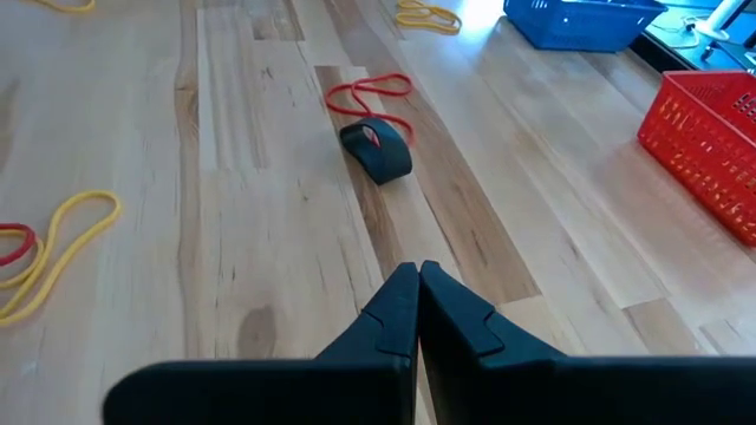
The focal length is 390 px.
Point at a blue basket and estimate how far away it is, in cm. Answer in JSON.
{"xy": [597, 25], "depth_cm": 41.2}
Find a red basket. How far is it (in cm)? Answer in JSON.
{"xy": [697, 133], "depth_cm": 29.0}
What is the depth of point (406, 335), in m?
0.06
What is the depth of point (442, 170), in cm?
26.6
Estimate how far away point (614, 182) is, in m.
0.30
